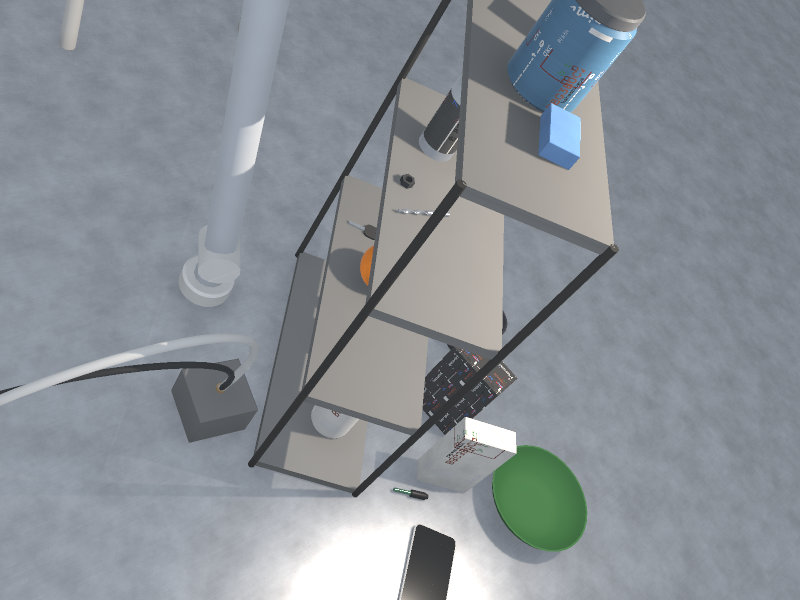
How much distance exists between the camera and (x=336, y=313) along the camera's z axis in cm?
115.8

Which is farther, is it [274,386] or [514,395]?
[514,395]

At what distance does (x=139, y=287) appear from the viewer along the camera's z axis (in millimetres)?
1309

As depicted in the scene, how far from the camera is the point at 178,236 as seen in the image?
1.395 metres

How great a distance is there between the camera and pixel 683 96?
97.05 inches

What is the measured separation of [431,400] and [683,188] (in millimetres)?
1143

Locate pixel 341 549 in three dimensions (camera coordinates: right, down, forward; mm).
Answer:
(-85, 364, 1216)

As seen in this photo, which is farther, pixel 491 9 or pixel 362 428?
pixel 362 428

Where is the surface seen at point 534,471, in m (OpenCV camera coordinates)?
(0.231, 0.295, 1.433)

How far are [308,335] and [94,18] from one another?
76.4cm

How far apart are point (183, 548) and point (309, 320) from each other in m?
0.433

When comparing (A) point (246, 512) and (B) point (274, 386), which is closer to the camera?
(A) point (246, 512)

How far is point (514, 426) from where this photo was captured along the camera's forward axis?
1486 mm

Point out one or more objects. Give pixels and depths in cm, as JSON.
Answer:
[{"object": "bowl", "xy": [540, 499], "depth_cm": 141.7}]

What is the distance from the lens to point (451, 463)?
1.283 meters

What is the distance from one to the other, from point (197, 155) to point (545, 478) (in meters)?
0.844

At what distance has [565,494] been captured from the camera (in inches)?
56.05

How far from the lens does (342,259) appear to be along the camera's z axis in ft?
3.996
